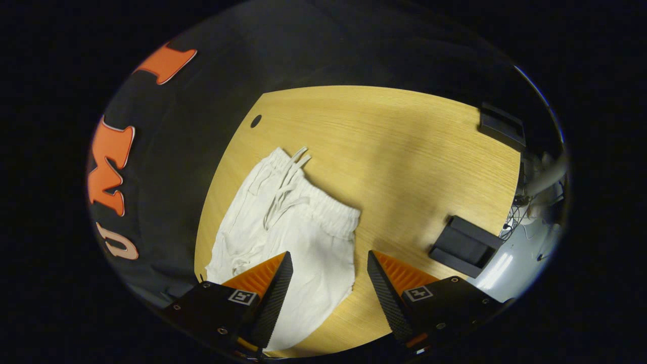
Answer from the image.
Out of point (300, 175) and point (387, 192), closest to the camera is point (387, 192).
The estimated depth of the trousers at (298, 212) from the camera is 20.5 cm.
Measured point to point, the trousers at (298, 212) and the table at (404, 151) are 16.3 cm apart.
The table at (404, 151) is at a depth of 18.3 cm.
